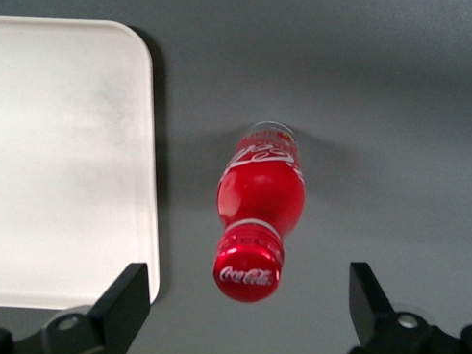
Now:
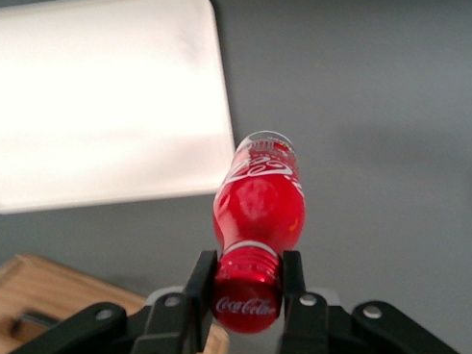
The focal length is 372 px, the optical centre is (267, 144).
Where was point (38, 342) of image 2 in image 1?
on the gripper
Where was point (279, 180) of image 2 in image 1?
moved
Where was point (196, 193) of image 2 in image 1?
hidden
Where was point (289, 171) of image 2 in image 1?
moved
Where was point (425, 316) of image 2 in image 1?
out of view
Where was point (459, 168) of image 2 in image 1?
hidden
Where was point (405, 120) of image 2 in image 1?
[408, 259]
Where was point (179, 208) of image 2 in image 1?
hidden
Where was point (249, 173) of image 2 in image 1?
moved
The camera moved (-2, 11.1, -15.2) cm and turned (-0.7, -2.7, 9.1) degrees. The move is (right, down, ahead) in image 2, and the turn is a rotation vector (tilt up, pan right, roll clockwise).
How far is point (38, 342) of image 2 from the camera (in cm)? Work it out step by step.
In image 1: it moves with the camera, so can't triangulate
Estimated depth ≈ 9.1 cm
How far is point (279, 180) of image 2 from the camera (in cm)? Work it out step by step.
In image 1: it moved, so can't triangulate
Estimated depth ≈ 19.3 cm
